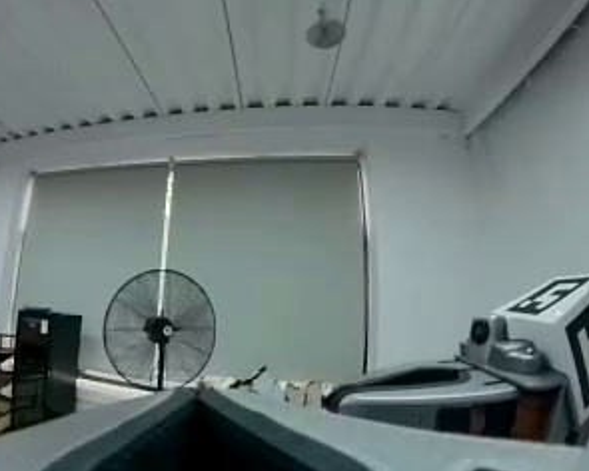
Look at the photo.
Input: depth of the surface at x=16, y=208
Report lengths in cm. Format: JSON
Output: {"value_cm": 230.0}
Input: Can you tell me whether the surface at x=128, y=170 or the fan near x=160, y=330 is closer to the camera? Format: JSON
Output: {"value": "fan near x=160, y=330"}
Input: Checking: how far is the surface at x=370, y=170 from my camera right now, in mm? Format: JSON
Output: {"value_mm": 2628}
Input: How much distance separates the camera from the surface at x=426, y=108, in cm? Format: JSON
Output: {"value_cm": 268.6}
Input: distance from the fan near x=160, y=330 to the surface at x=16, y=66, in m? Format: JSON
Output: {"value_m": 2.307}
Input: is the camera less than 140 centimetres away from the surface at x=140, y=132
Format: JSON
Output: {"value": false}
